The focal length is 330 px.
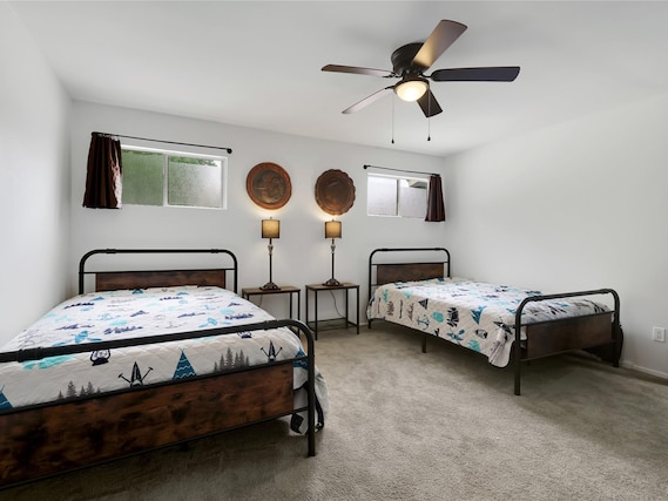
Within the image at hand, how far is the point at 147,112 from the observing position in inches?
138

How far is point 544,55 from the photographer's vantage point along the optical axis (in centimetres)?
250

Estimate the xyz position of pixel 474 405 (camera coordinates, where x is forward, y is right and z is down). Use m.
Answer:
(2.51, 1.04, 1.15)

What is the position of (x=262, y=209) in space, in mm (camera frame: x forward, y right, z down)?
(4104, -901, -513)

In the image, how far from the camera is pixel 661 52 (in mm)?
2475

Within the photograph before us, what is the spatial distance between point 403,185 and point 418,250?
105 centimetres

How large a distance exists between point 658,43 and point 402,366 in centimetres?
311

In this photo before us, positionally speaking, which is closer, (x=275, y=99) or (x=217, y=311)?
(x=217, y=311)

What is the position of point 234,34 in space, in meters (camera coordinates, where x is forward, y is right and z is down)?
(2.21, -0.68, -1.46)

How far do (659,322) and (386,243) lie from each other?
295 centimetres

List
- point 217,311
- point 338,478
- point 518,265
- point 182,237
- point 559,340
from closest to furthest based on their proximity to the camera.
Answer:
point 338,478, point 217,311, point 559,340, point 182,237, point 518,265

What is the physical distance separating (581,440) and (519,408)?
413 millimetres

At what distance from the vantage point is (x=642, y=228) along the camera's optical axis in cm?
326

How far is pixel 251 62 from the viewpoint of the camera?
2559 millimetres

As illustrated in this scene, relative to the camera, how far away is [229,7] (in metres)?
1.96

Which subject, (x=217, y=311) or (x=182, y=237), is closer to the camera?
(x=217, y=311)

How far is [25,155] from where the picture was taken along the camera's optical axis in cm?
215

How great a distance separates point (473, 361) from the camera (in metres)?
3.40

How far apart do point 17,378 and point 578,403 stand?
3.42 meters

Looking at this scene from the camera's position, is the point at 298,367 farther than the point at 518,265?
No

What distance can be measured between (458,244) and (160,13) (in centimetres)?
469

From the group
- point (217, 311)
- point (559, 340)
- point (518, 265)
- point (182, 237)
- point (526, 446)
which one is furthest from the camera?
point (518, 265)

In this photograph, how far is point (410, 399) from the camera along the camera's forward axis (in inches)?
102
